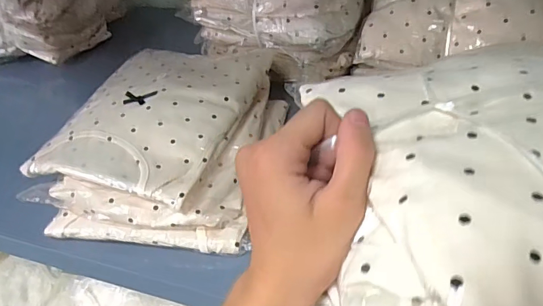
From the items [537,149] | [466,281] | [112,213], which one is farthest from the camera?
[112,213]

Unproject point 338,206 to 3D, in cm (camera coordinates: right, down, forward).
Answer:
(3.5, 2.8, 22.2)

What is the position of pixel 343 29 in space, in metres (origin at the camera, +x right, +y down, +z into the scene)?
(0.097, -0.165, 0.572)

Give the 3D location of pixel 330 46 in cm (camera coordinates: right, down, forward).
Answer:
(7.8, -14.1, 56.5)

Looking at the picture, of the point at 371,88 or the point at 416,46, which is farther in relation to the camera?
the point at 416,46

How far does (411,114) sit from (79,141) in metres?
0.353

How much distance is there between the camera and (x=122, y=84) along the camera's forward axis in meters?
0.530

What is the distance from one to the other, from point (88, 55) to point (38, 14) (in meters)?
0.115

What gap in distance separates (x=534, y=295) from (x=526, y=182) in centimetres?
5.0

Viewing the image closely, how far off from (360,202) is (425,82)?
99 millimetres

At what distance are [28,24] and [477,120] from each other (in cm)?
73.6

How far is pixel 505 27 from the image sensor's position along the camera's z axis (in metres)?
0.486

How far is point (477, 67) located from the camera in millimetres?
282

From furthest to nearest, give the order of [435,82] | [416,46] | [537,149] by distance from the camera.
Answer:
[416,46], [435,82], [537,149]

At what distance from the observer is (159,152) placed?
0.438m

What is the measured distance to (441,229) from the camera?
0.596 ft

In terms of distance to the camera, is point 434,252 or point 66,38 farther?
point 66,38

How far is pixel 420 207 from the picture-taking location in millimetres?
193

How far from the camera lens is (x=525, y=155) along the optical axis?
7.86 inches

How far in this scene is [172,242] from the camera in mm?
418

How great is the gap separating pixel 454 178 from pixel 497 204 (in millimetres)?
22

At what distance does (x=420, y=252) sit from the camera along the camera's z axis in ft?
0.593

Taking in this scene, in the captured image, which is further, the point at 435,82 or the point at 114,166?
the point at 114,166
